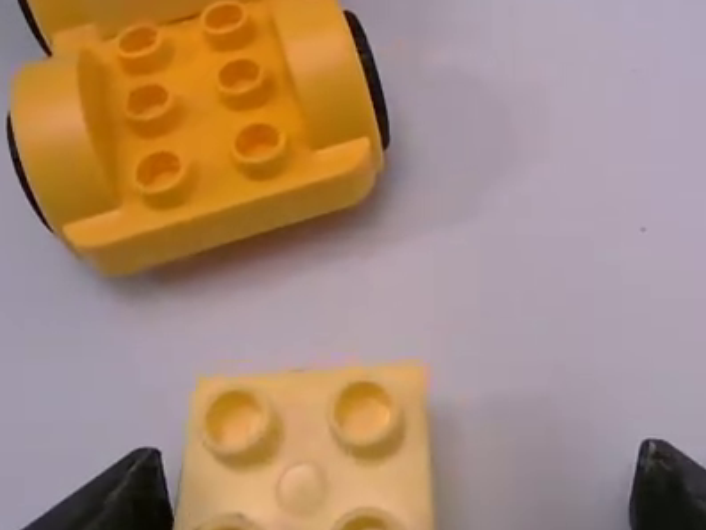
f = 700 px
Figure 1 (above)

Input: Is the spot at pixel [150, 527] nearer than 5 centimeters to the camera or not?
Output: no
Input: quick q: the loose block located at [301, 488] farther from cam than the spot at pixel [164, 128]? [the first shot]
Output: no
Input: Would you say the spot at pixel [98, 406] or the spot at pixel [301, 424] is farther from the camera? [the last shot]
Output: the spot at pixel [98, 406]
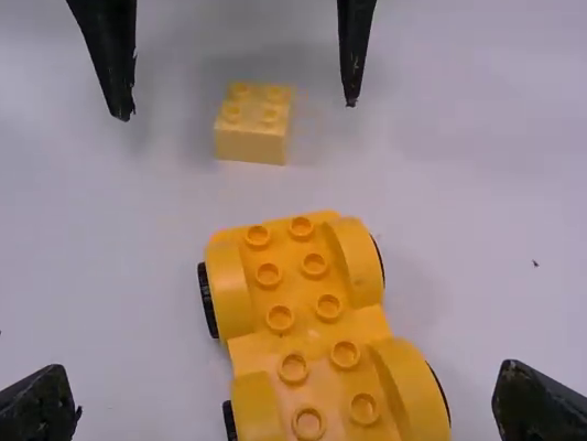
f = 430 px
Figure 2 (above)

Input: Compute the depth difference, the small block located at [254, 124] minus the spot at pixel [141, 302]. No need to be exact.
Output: about 3 centimeters
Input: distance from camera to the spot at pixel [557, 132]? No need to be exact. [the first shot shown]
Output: about 13 centimeters
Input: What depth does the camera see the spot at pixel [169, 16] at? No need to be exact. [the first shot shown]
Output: about 13 centimeters
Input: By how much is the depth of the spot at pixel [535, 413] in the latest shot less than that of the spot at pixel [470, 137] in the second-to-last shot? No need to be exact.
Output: 6 centimeters
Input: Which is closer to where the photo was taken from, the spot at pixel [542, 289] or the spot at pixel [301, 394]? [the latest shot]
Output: the spot at pixel [301, 394]
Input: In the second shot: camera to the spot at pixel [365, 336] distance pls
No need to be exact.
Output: about 14 centimeters
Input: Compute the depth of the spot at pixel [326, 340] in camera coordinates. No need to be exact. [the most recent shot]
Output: about 13 centimeters
